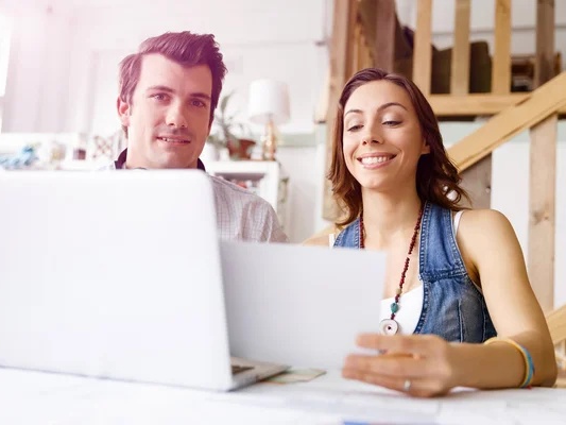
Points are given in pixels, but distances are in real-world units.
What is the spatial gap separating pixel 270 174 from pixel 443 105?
1.18m

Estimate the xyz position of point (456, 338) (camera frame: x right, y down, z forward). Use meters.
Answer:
(0.33, 0.24, 1.06)

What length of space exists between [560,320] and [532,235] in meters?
0.26

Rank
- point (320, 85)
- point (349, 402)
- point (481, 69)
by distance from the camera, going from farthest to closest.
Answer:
point (320, 85) → point (481, 69) → point (349, 402)

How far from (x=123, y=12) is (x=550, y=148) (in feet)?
14.1

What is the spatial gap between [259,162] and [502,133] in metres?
1.93

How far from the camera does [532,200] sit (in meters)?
1.67

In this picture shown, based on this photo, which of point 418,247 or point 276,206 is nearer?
point 418,247

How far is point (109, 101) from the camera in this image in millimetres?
4864

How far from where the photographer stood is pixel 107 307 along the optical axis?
0.54 meters

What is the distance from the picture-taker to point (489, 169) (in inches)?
69.6

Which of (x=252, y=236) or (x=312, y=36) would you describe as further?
(x=312, y=36)

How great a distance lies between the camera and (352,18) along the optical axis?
7.29 feet

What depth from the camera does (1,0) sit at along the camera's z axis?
4533 mm

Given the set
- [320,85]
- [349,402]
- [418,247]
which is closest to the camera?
[349,402]

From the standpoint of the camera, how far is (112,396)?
0.49 m

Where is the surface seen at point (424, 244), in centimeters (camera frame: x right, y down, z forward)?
(29, 7, 114)

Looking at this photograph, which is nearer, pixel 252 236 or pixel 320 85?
pixel 252 236

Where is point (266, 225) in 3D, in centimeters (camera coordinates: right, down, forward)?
(-4, 3, 138)

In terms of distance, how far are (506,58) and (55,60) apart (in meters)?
3.89

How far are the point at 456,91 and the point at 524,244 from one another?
99 centimetres

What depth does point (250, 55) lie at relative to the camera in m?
4.69

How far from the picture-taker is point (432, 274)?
1093 millimetres
